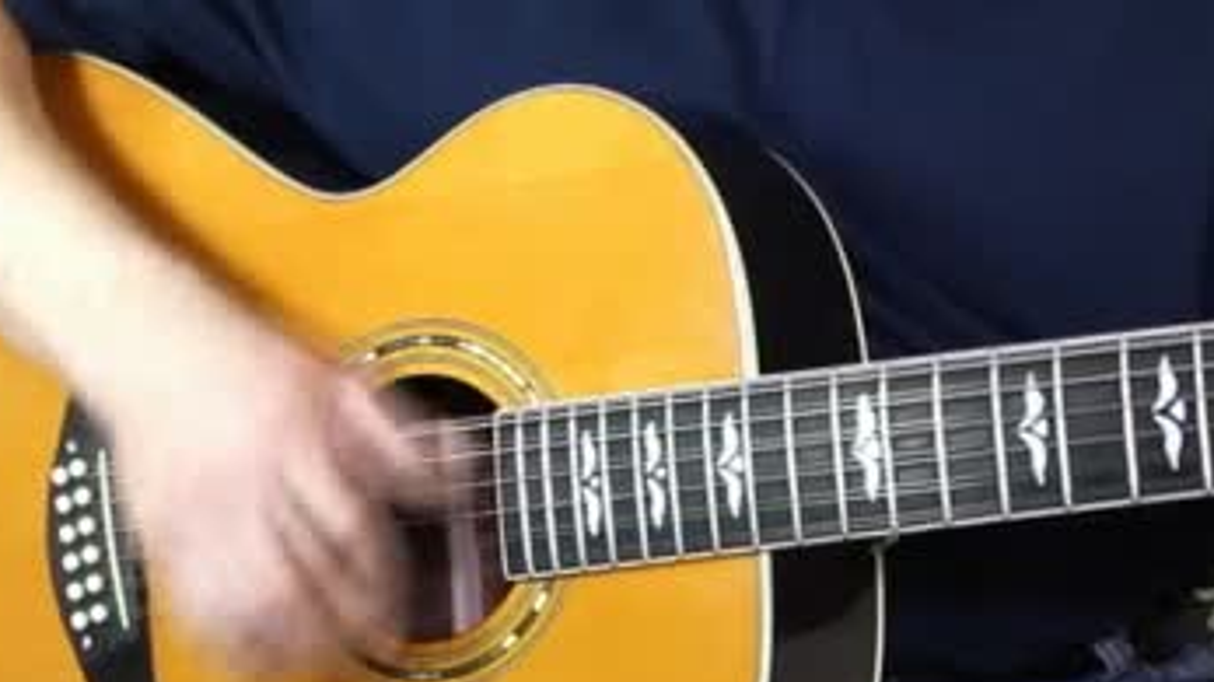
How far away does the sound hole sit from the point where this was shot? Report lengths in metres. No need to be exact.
Roughly 1.3m from the viewpoint.
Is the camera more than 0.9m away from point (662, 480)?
Yes
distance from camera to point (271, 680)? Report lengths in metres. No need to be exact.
Roughly 1.3m.
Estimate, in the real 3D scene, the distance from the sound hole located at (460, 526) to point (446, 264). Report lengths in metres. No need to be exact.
They're about 0.1m apart.
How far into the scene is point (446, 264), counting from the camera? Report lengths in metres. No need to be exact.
Around 1.4m.
